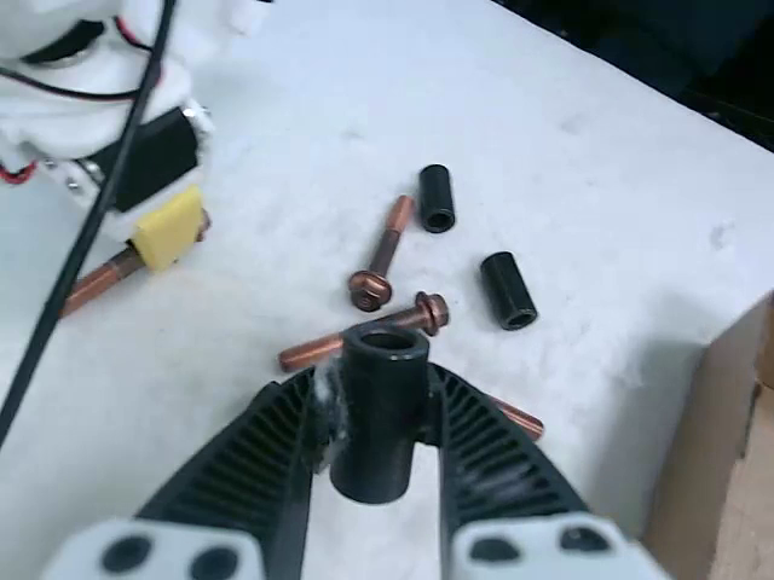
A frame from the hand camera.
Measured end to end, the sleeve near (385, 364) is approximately 4.3 cm.
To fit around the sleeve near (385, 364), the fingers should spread 2.1 cm.
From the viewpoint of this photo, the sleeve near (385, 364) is 11.6 cm away.
